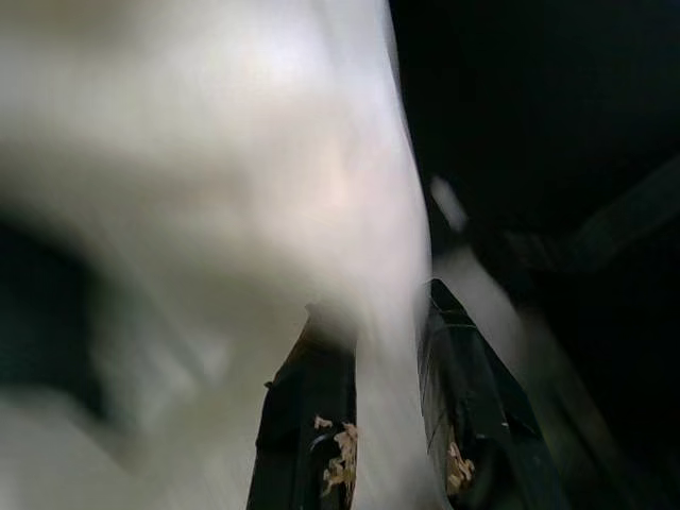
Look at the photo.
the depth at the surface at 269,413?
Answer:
7.0 cm
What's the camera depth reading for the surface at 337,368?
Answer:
7.8 cm
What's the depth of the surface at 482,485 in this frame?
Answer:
6.1 cm
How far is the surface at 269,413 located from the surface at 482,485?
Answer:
3.4 cm
